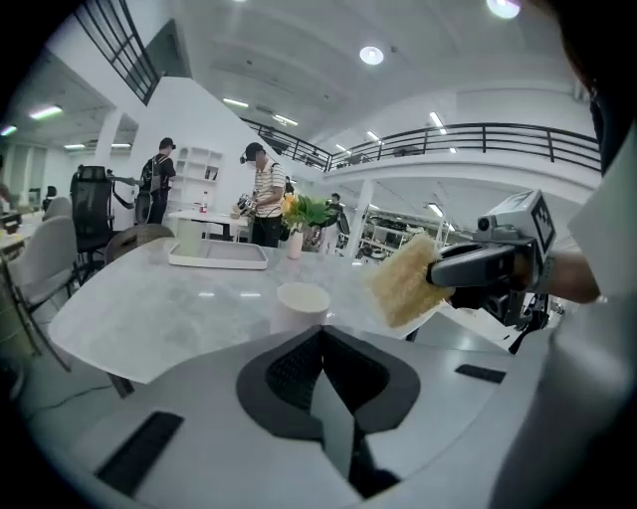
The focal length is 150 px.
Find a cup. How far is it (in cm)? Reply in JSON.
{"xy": [295, 313], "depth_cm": 18.7}
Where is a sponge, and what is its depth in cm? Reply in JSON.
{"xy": [399, 285], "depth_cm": 14.6}
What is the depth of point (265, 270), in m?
0.485
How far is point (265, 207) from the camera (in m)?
1.480
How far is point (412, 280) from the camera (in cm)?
14.1
